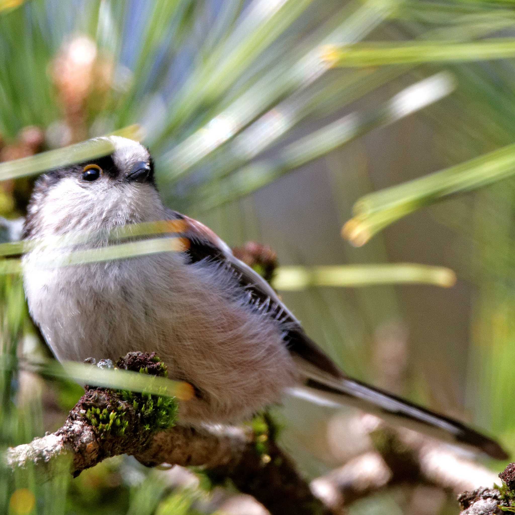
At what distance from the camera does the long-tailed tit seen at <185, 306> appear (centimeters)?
Roughly 19.4 centimeters.
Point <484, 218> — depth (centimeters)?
About 21.4 centimeters from the camera.
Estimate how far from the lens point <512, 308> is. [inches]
Close to 8.0 inches.
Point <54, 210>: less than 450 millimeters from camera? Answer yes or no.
yes
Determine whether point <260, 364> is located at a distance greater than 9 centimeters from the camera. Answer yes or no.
yes
